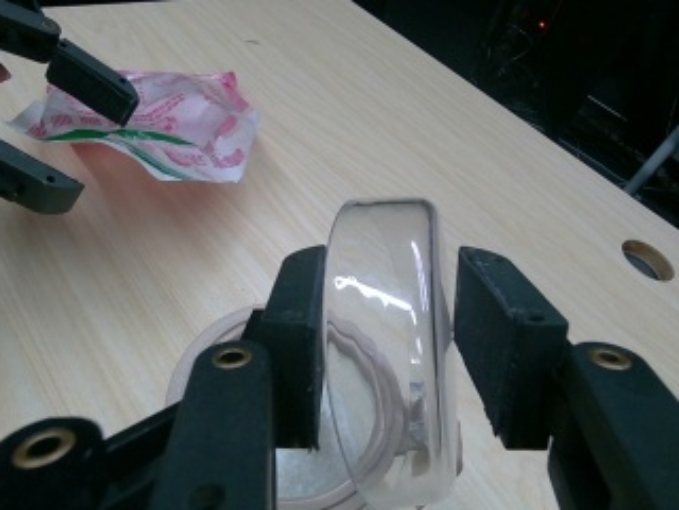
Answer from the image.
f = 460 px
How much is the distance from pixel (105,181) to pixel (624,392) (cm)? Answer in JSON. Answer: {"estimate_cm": 34.1}
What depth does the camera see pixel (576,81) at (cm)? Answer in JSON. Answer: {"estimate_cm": 153.9}
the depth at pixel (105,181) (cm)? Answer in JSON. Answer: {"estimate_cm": 32.6}
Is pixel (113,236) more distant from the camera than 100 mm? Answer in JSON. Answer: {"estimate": true}
